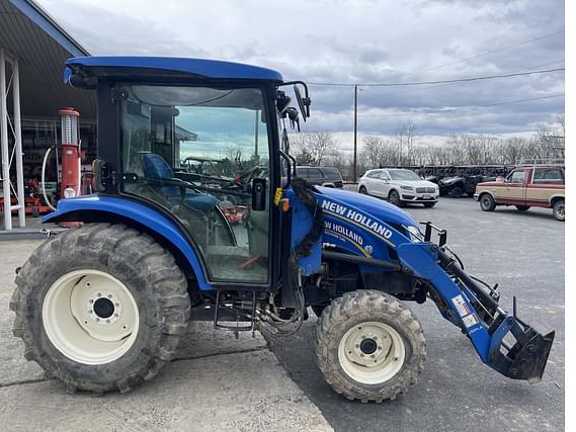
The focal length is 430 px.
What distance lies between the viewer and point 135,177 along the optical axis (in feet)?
10.6

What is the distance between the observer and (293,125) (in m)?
3.72

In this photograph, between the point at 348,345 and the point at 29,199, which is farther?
the point at 29,199

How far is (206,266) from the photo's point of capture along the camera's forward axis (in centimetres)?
330

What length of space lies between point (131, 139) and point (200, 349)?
2007 millimetres

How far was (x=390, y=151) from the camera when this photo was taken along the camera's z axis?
48.6 m

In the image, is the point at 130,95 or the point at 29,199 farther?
the point at 29,199

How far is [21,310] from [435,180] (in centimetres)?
2563

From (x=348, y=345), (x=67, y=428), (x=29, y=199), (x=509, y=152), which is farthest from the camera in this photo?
(x=509, y=152)

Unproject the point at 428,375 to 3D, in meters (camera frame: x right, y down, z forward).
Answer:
(1.20, 1.36, 3.67)

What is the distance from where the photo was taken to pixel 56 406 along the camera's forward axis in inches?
117

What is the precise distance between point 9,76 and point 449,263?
508 inches

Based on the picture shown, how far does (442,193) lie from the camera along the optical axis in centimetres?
2442

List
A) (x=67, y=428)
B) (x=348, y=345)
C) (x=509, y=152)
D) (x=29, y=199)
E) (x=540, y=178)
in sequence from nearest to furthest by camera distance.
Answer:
(x=67, y=428) → (x=348, y=345) → (x=29, y=199) → (x=540, y=178) → (x=509, y=152)

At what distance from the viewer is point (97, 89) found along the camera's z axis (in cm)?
315

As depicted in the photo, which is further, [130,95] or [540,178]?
[540,178]

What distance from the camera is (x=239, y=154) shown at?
326cm

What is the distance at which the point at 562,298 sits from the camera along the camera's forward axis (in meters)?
5.96

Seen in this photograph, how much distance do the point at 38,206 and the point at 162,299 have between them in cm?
1125

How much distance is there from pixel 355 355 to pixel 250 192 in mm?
1474

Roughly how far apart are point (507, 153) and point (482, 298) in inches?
1832

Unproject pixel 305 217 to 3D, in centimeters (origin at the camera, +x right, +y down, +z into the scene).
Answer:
(14, 1, 340)

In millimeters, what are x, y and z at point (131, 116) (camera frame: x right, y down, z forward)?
(-1180, -746, 3180)
